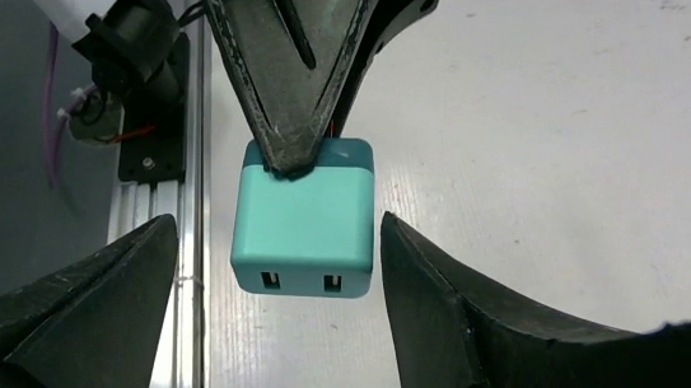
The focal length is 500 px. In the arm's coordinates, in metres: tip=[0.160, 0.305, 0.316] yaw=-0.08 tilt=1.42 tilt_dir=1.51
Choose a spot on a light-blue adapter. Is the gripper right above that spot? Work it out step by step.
Light-blue adapter: at (304, 229)
Where the gripper would land: (335, 378)
Gap right in the picture ≈ 0.009 m (measured in the arm's xy plane; from this camera angle, the point appears left of the landing spot)
Gap up in the picture ≈ -0.004 m
Picture right, in the arm's axes = (cos(yaw), sin(yaw)) = (cos(-0.08), sin(-0.08)) = (0.997, -0.080)
Picture up, in the arm's axes = (-sin(yaw), cos(yaw)) = (0.080, 0.997)
Move = gap right × picture right + gap up × picture up = 0.009 × (0.997, -0.080) + (-0.004) × (0.080, 0.997) = (0.009, -0.005) m
Target = tip + move = (0.160, 0.305) + (0.009, -0.005) = (0.169, 0.300) m
Distance to move = √(0.009² + (-0.005)²) = 0.010 m
Lined up (within 0.02 m)? 0.010 < 0.02, so yes
